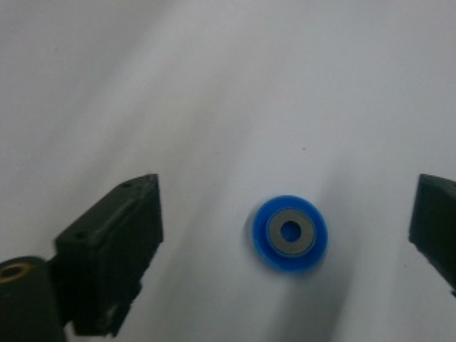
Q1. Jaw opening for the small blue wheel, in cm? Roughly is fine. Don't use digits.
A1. three centimetres

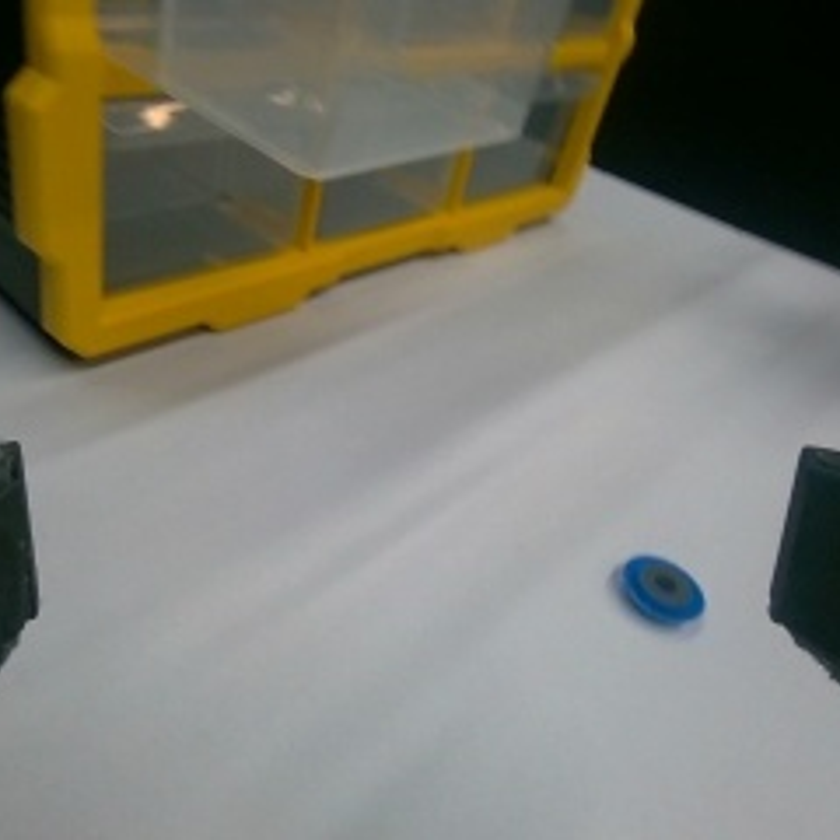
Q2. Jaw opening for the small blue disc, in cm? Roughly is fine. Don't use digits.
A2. three centimetres

